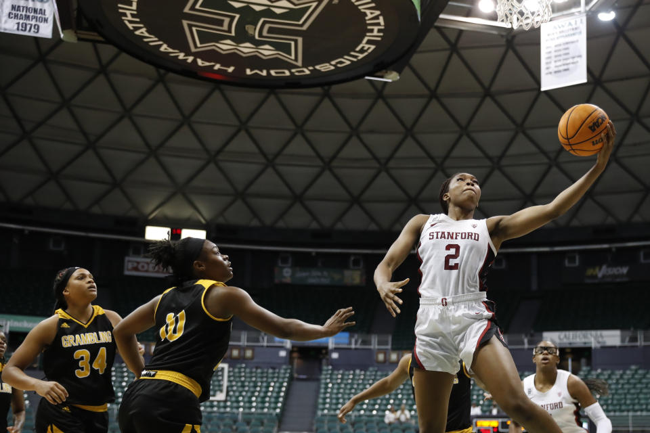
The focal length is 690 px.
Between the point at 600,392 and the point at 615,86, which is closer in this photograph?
the point at 600,392

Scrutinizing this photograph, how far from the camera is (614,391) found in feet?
80.8

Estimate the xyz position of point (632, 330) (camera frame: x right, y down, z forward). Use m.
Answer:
(12.69, 4.72, 28.67)

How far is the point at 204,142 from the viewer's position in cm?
3050

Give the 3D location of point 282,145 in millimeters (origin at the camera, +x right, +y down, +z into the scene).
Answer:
(-1909, -3141, 30797)

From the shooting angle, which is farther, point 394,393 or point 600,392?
point 394,393

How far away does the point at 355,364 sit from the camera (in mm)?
31266

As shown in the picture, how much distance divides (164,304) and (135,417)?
72cm

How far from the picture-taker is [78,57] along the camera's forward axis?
2630 cm

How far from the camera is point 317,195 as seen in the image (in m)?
33.2

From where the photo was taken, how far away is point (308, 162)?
31.6 meters

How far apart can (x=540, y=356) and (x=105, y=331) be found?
4.59m

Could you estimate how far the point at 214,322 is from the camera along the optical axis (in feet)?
14.0

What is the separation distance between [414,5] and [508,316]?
78.9ft

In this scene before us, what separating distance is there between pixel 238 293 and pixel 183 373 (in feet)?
1.93

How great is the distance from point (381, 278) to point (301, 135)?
25.7 metres

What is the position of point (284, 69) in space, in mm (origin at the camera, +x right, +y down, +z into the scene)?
(-955, -3433, 16172)

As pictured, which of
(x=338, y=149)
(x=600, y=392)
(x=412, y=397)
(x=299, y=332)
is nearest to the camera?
(x=299, y=332)

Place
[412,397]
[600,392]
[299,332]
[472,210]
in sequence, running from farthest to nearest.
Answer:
1. [412,397]
2. [600,392]
3. [472,210]
4. [299,332]

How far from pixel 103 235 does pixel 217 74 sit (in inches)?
773

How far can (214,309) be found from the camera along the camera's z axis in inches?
167

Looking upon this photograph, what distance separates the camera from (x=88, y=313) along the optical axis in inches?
249

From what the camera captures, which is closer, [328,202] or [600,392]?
[600,392]
